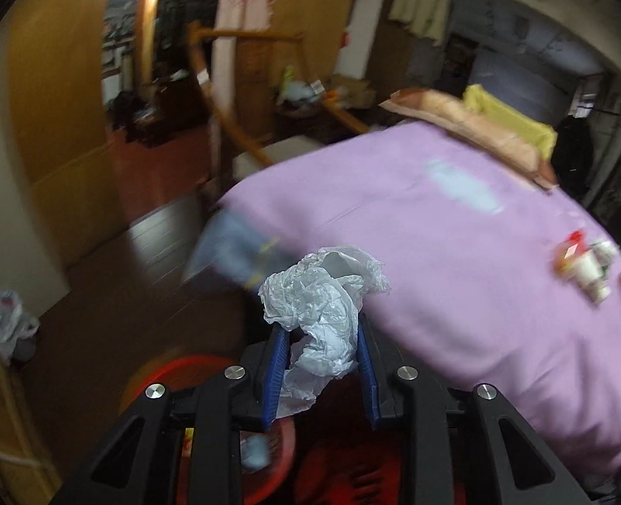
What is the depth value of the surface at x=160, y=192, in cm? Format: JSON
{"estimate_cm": 170.1}
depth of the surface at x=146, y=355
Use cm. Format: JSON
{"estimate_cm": 79.6}
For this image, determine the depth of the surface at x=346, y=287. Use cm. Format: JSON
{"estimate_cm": 11.4}
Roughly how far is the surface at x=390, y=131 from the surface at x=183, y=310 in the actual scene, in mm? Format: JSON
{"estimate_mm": 966}
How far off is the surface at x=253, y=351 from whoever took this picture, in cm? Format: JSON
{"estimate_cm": 9.3}
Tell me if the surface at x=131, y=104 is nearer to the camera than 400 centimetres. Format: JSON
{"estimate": true}
